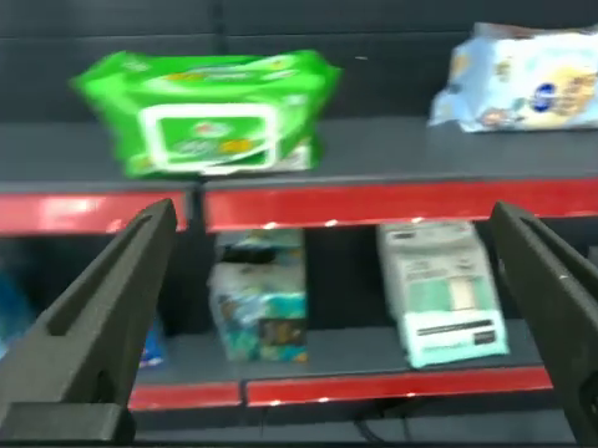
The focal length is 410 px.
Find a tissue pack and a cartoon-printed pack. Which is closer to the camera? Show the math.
Tissue pack: at (445, 310), depth ≈ 72.4 cm
Cartoon-printed pack: at (536, 79), depth ≈ 44.3 cm
Compare the depths: 44.3 < 72.4
Closer to the camera: cartoon-printed pack
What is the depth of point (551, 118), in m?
0.466
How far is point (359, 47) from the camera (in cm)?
63.0
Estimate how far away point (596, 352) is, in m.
0.081
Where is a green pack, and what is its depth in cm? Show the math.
Position in the image: (207, 113)
Edges: (206, 56), (207, 172)
Apparent size = sqrt((207 - 206)^2 + (172 - 56)^2) = 116 px
Actual size ≈ 11.1 cm
Distance = focal length * actual size / apparent size = 410 * 11.1 / 116 = 39.2 cm
